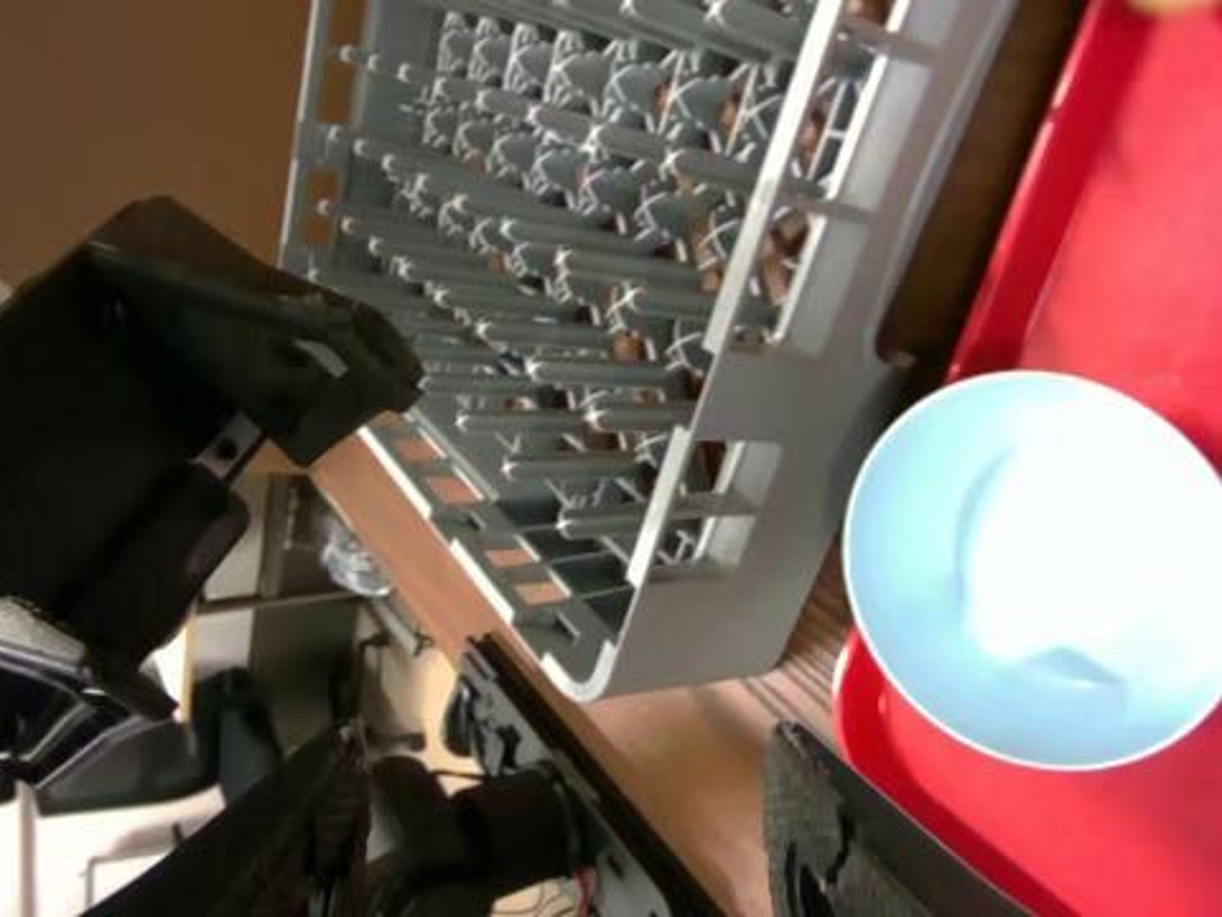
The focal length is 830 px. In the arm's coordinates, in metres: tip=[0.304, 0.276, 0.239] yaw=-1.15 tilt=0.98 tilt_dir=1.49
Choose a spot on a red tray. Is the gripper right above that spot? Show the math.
Red tray: at (1187, 276)
Where the gripper would land: (1219, 573)
Error right in the image ≈ -0.011 m
Error up in the image ≈ 0.089 m
Image right, in the arm's axes = (cos(yaw), sin(yaw)) = (cos(-1.15), sin(-1.15)) = (0.408, -0.913)
Image up, in the arm's axes = (-sin(yaw), cos(yaw)) = (0.913, 0.408)
Move = error right × image right + error up × image up = -0.011 × (0.408, -0.913) + 0.089 × (0.913, 0.408) = (0.077, 0.046) m
New position = tip + move = (0.304, 0.276) + (0.077, 0.046) = (0.381, 0.322) m
Length of the move = √(0.077² + 0.046²) = 0.090 m
Lined up (within 0.02 m)? 0.090 ≥ 0.02, so no
